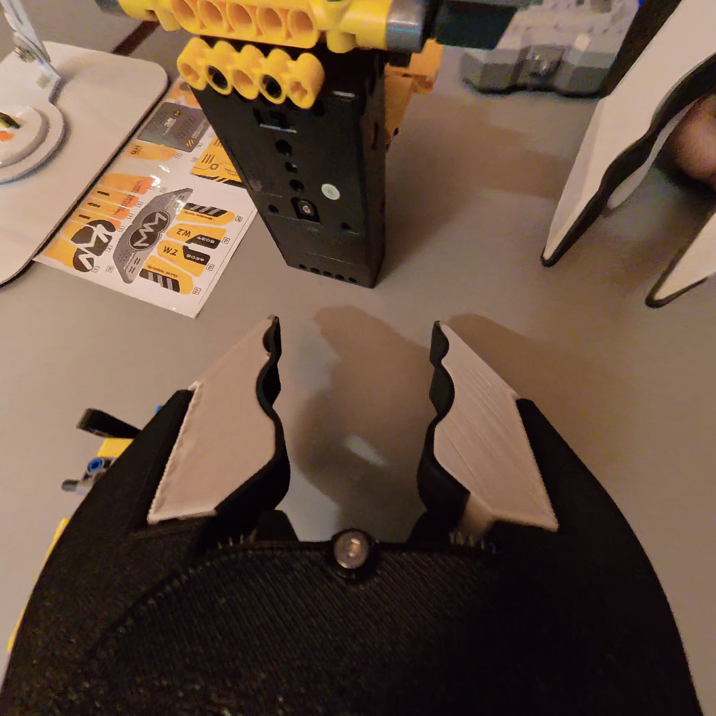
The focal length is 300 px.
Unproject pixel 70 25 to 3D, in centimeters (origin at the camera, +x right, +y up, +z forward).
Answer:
(-27.1, 31.3, 28.4)

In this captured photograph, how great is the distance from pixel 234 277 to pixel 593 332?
0.209 m

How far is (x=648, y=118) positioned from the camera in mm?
113

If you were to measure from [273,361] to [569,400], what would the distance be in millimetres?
146

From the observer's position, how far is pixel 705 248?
0.324ft

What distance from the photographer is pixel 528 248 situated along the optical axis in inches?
7.17

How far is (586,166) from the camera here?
0.406 feet

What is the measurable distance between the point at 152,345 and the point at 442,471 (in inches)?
7.12

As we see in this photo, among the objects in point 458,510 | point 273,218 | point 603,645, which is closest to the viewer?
point 603,645

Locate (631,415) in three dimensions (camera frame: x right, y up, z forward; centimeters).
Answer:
(13.4, -2.8, 15.0)

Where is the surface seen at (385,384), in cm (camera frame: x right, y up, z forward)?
(1.5, -1.4, 16.3)

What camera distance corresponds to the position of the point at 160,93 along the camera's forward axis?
0.243m

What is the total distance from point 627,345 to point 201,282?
0.245 m

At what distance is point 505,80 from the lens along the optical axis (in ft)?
0.680

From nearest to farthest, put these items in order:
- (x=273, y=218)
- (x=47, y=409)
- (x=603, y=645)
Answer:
(x=603, y=645), (x=273, y=218), (x=47, y=409)

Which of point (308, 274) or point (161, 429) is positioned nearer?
point (161, 429)

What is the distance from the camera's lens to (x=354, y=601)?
46mm

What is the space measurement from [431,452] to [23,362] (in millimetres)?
243

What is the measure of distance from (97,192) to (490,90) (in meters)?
0.295

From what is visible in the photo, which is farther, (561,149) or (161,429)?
(561,149)

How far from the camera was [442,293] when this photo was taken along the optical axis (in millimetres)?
177

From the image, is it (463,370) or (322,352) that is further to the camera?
(322,352)

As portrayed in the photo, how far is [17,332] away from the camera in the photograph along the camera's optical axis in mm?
187
